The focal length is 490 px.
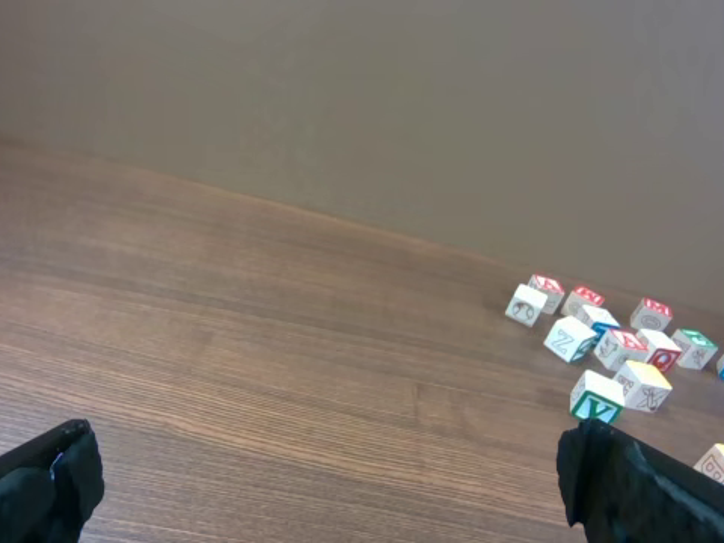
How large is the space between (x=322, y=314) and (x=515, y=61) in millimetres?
347

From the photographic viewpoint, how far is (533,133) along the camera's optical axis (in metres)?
0.572

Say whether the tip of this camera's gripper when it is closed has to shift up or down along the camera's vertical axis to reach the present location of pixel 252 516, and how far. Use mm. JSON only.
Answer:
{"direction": "down", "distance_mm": 97}

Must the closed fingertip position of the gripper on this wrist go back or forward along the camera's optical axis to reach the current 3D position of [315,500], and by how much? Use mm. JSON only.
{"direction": "forward", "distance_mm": 181}

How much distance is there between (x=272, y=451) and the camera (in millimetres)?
296

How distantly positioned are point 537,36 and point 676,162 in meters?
0.225

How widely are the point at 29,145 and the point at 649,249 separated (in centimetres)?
78.9

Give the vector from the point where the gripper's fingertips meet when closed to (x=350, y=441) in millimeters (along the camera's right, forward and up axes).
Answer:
(-2, 225, -77)

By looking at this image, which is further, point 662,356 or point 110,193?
point 110,193

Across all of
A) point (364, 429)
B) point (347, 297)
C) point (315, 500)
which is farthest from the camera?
point (347, 297)

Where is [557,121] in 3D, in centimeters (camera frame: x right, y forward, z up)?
(22.1, 56.5, 17.0)

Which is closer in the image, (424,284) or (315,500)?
(315,500)

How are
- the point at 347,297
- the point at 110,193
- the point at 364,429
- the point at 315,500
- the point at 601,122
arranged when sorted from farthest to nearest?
the point at 601,122
the point at 110,193
the point at 347,297
the point at 364,429
the point at 315,500

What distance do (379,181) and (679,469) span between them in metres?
0.553

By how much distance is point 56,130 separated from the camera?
0.589 metres

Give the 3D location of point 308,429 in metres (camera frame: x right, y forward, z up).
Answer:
(-0.035, 0.319, -0.103)

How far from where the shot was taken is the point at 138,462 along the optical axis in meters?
0.265

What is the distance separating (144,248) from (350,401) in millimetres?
249

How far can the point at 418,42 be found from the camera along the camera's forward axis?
529mm

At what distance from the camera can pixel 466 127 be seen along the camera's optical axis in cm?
57.1

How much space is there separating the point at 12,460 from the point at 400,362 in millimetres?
347

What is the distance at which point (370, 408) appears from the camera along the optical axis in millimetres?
350

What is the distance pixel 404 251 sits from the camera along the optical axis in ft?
1.945

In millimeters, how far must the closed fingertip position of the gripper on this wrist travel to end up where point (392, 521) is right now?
215

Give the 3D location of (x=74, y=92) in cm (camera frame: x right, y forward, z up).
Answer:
(-34.5, 56.7, 21.5)

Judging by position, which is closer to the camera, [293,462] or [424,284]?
[293,462]

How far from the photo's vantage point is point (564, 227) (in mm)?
628
